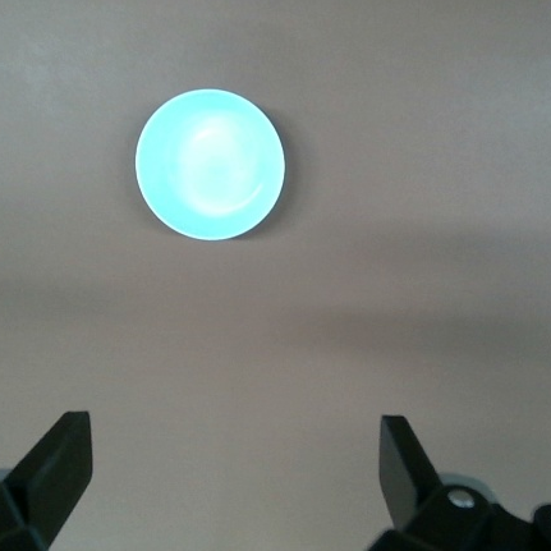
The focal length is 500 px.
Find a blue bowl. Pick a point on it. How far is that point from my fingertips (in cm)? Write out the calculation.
Where the fingertips would meet: at (240, 426), depth ≈ 16.4 cm
Blue bowl: at (209, 151), depth ≈ 43.4 cm
Ahead = object depth − fingertip depth = 43.4 − 16.4 = 27.0 cm
Right of the fingertips ≈ -4.5 cm
Down from the fingertips ≈ -14.3 cm
Straight-line distance = √(ahead² + right² + down²) = √(27.0² + (-4.5)² + (-14.3)²) = 30.9 cm
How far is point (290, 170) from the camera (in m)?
0.442
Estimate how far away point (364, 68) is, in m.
0.423
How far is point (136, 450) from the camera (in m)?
0.495
